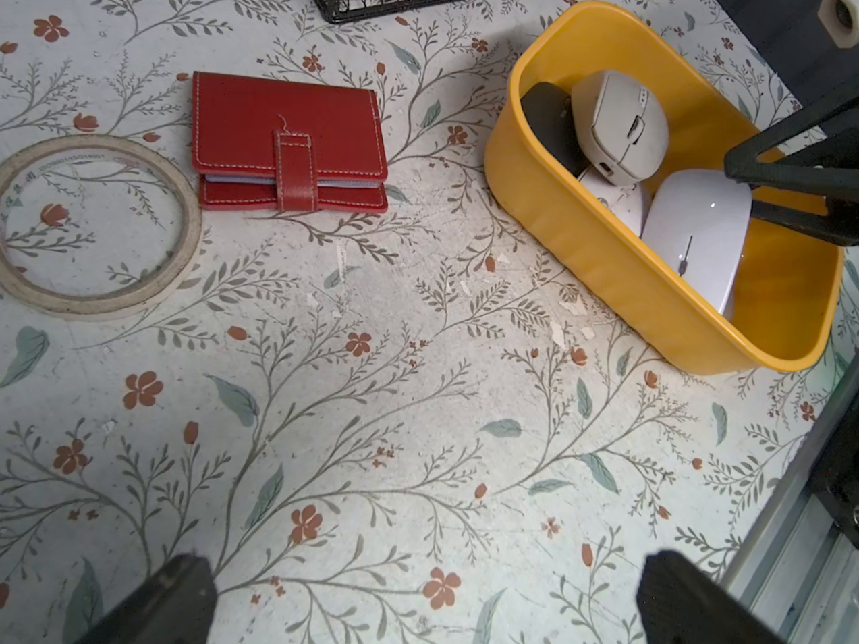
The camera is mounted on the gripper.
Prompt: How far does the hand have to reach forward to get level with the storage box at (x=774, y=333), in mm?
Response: 197 mm

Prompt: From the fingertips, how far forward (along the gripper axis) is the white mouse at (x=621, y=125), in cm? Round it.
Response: 24 cm

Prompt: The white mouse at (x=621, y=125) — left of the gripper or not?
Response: no

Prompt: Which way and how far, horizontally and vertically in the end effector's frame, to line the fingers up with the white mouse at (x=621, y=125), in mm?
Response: right: 124 mm; up: 60 mm

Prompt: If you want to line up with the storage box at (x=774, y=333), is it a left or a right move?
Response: right

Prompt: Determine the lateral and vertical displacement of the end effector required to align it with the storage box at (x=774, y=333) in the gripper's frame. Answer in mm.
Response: right: 231 mm; down: 55 mm

